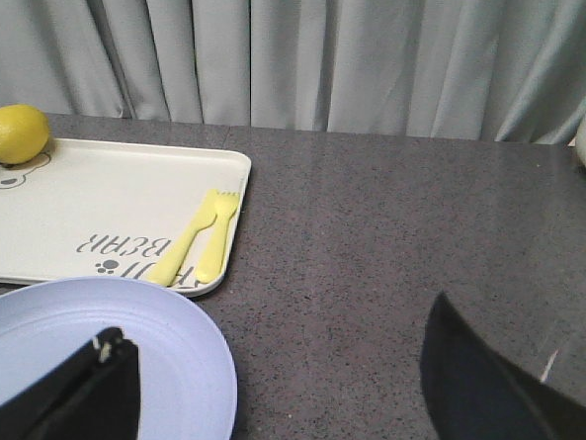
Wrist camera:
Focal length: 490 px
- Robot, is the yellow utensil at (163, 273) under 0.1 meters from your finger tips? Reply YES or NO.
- NO
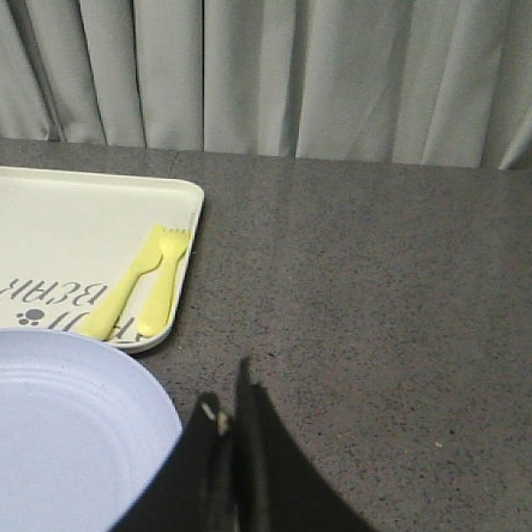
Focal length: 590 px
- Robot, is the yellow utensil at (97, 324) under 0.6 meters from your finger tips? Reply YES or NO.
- YES
